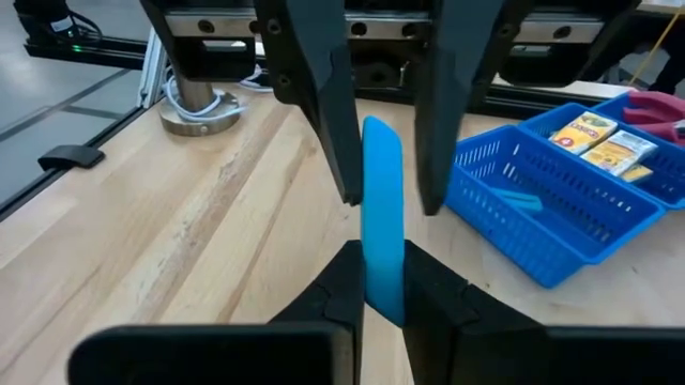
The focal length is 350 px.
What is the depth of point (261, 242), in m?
0.30
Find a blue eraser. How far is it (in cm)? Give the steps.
Position in the image: (381, 144)
Edges: (362, 221), (402, 220)
Apparent size = sqrt((402 - 362)**2 + (221 - 220)**2) = 40 px
True size ~ 1.1 cm
Depth = focal length * true size / apparent size = 350 * 1.1 / 40 = 9.6 cm
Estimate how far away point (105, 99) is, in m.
2.30
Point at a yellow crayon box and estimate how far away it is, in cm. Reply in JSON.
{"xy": [591, 128], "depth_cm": 37.2}
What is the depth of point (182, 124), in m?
0.41
